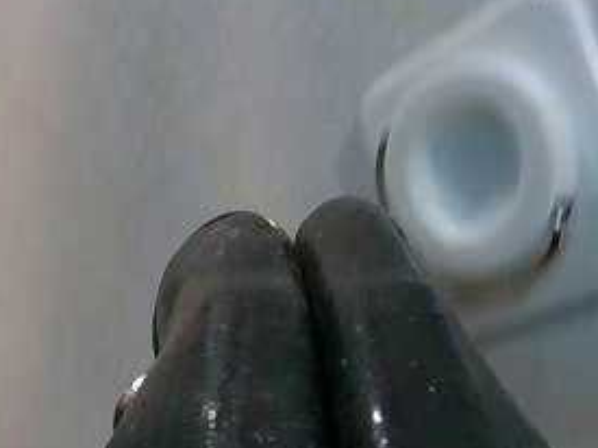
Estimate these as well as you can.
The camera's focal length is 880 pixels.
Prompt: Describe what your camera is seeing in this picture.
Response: Two dark, shiny gripper fingers are held close together over a plain greyish surface, with a blurry white object that has a raised round ring and a thin dark wire-like piece at the upper right.

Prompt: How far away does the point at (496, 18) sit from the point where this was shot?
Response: 4.7 inches

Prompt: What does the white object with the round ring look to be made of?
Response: Probably plastic

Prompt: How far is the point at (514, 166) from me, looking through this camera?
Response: 4.5 inches

